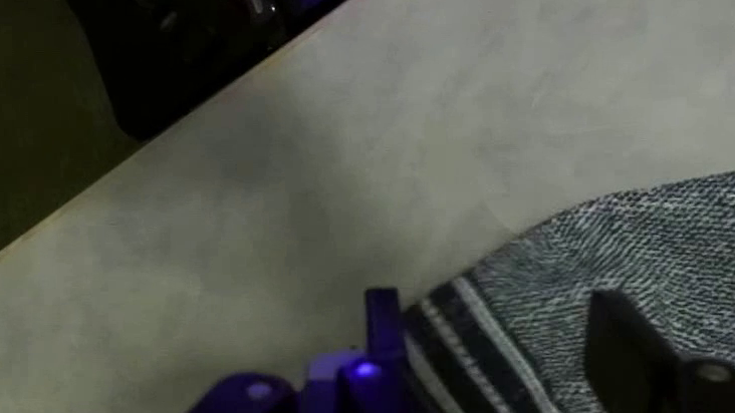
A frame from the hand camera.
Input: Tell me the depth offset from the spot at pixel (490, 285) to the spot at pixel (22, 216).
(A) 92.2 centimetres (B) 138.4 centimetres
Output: B
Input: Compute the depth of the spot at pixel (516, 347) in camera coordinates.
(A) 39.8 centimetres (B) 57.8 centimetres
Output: A
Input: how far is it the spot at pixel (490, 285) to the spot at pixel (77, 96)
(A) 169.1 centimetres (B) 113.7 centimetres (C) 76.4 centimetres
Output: A
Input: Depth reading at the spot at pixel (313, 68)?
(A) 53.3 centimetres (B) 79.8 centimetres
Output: A
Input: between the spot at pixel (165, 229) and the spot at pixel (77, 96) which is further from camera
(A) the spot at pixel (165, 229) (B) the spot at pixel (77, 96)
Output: B
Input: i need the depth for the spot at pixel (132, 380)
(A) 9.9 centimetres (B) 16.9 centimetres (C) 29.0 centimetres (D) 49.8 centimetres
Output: D
